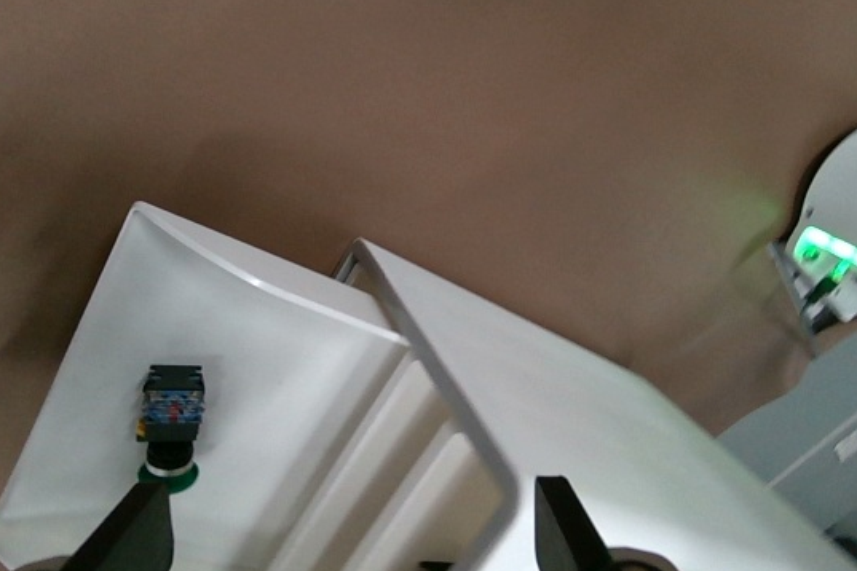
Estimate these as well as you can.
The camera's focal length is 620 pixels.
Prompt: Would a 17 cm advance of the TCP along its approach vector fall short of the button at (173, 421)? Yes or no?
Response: yes

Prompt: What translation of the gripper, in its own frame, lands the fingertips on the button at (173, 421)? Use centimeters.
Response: 13 cm left, 7 cm down, 22 cm forward.

